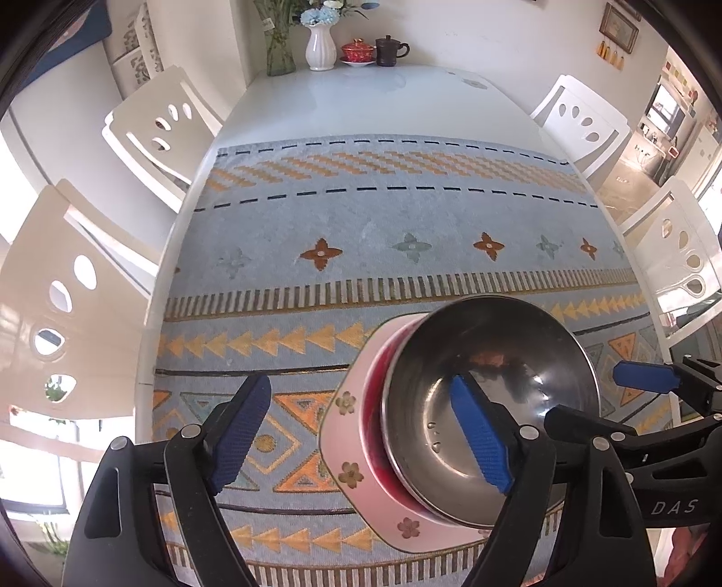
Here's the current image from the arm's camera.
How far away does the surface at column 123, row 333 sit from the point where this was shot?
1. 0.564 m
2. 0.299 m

2.

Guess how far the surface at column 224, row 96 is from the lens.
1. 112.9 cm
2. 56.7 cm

2.

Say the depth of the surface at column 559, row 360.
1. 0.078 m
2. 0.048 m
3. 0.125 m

3.

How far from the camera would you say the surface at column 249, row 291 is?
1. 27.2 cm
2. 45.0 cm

1.

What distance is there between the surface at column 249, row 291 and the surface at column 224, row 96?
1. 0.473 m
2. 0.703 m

2.

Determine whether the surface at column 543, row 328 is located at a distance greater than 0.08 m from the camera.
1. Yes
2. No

1.

